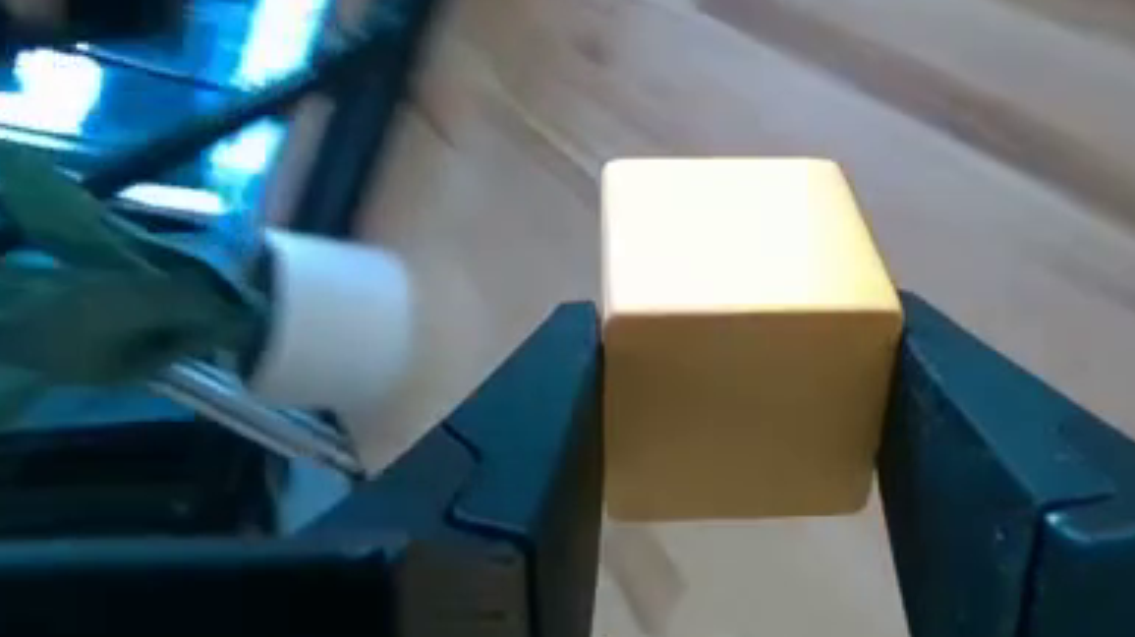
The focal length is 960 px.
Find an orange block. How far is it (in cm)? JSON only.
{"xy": [747, 290], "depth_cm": 9.4}
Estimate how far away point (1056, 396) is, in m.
0.079
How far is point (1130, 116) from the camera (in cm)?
25.7
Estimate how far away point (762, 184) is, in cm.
11.3
